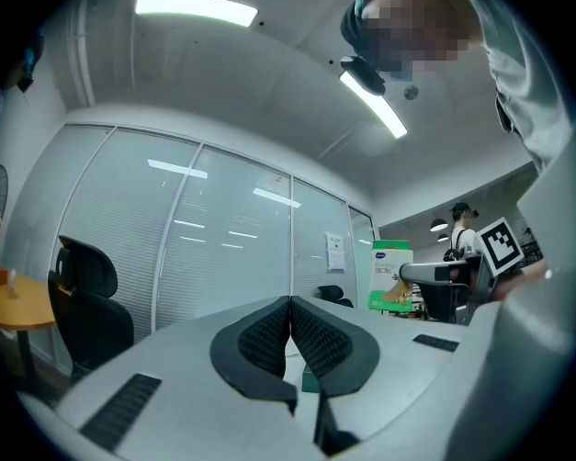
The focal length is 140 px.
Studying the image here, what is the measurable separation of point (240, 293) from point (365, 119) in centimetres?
341.2

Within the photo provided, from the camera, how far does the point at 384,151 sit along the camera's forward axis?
8.653 ft

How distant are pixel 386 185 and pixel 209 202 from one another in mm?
3729

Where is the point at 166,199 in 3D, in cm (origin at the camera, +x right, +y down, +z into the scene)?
(-105.1, -26.5, 96.5)

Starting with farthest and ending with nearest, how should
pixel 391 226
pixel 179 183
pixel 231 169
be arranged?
pixel 391 226, pixel 231 169, pixel 179 183

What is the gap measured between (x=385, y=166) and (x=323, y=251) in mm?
3042

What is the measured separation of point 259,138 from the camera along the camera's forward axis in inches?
68.68

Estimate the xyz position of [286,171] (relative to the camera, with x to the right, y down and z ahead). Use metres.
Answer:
(-0.025, -0.799, 1.778)

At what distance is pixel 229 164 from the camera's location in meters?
1.381

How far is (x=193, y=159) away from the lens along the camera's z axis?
3.844 feet

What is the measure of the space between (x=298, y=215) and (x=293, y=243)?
379 millimetres

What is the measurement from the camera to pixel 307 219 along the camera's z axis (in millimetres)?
1740

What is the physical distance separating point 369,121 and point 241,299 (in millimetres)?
3508

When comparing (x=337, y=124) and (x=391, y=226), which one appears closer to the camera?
(x=337, y=124)

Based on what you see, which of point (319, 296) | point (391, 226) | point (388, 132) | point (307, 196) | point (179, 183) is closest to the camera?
point (179, 183)

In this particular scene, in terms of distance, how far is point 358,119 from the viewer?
2.063 m

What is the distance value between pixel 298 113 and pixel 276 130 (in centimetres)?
60.8

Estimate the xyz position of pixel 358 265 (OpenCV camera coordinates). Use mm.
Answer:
(1166, 587, 2109)

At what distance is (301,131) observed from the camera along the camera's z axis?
7.791 ft

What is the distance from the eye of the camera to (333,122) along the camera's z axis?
2.191m

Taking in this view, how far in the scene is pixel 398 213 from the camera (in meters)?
2.614

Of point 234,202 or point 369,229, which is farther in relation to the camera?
point 369,229

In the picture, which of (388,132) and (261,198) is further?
(388,132)
